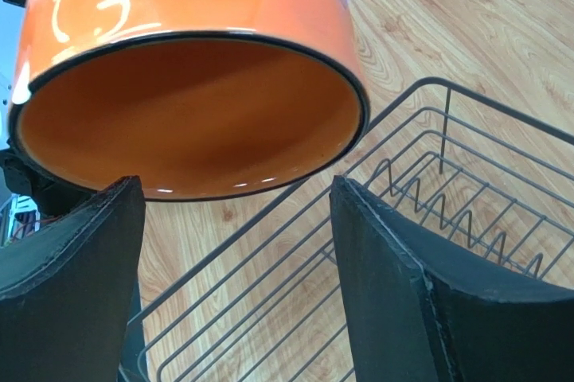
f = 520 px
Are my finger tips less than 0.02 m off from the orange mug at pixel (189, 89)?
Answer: no
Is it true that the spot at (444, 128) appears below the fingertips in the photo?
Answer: no
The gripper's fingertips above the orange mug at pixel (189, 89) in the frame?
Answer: no
